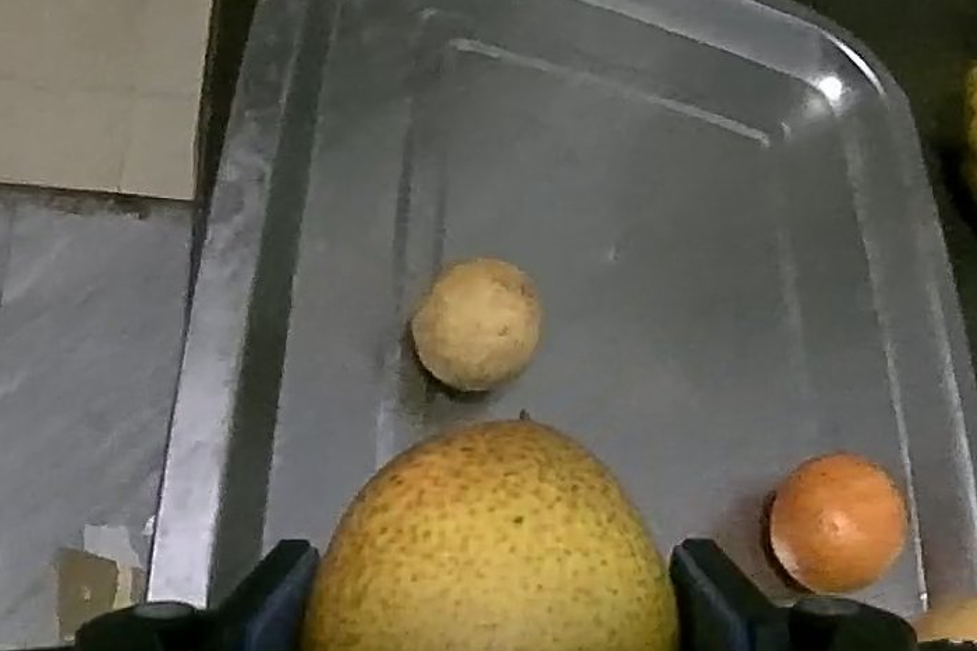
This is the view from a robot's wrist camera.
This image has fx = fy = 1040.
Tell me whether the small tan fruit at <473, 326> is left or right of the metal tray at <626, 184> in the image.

left

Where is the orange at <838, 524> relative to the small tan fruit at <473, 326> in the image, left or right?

right

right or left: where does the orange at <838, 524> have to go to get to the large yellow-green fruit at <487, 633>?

left

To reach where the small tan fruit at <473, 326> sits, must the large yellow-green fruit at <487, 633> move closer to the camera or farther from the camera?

farther

